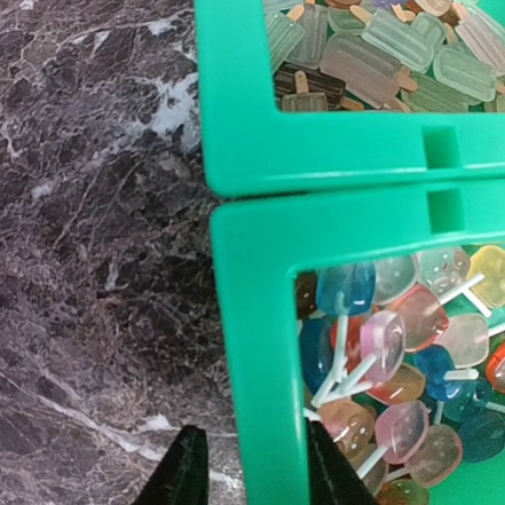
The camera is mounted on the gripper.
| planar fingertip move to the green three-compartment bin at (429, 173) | 2.5 centimetres right, then 7.3 centimetres up |
